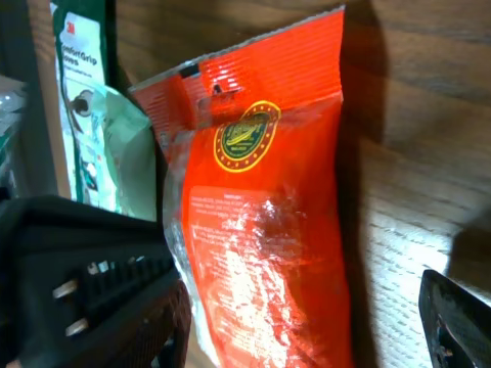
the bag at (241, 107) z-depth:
13.7 cm
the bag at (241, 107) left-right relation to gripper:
left
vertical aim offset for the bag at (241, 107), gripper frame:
up by 4.2 cm
